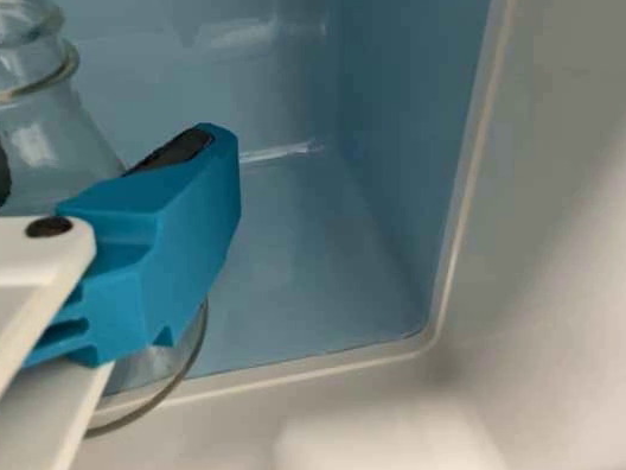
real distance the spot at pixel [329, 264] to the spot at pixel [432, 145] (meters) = 0.075
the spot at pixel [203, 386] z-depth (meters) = 0.179
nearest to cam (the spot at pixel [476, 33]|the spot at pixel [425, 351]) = spot at pixel [476, 33]
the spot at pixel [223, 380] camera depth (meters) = 0.180
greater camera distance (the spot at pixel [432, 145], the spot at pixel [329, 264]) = spot at pixel [329, 264]
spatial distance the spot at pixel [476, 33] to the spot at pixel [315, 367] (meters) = 0.117
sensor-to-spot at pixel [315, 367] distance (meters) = 0.184
